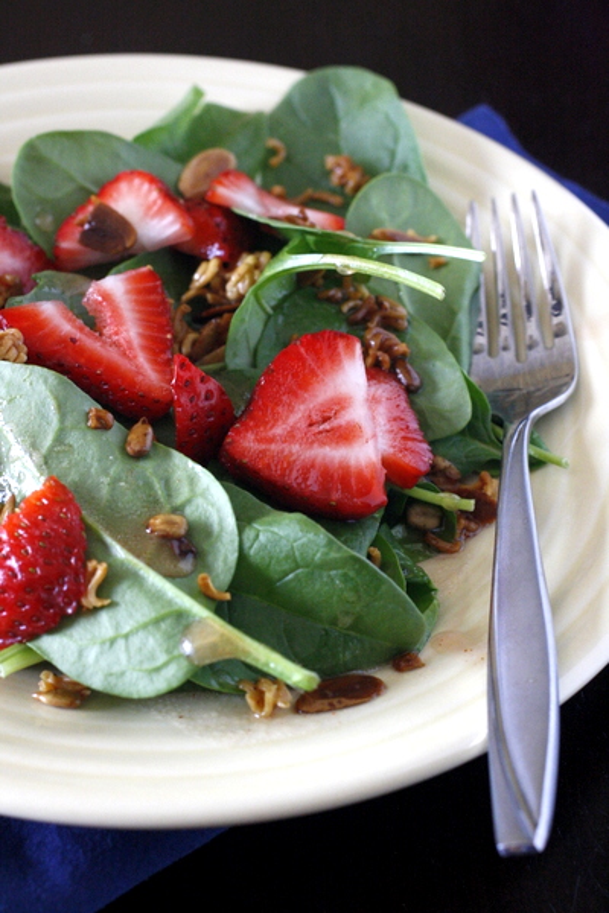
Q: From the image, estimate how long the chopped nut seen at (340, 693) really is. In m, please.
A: 0.019 metres
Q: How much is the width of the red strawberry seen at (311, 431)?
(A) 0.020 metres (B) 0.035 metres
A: (B) 0.035 metres
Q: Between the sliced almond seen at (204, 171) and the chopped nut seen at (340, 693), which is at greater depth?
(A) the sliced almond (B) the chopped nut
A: (A) the sliced almond
